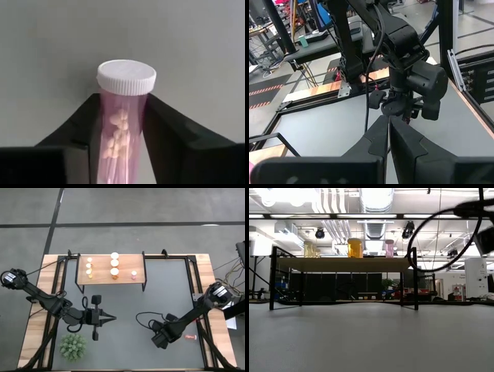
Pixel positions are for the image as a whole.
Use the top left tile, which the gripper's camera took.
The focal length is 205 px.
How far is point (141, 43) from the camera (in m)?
0.107
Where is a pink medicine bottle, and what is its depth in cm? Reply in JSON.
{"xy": [122, 108], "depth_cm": 9.1}
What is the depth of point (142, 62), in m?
0.110
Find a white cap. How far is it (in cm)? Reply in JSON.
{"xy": [125, 77], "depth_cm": 8.9}
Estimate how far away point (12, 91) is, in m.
0.108
